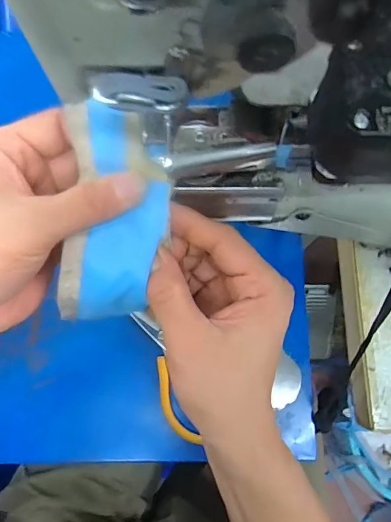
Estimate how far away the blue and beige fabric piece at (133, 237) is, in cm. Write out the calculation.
Endpoints: (93, 98), (85, 319)
Actual size ≈ 12.2 cm
Size in pixels = √((93 - 85)² + (319 - 98)²) = 221 px
Focal length ≈ 400 px
Depth = focal length · actual size / size in pixels = 400 · 12.2 / 221 = 22.1 cm
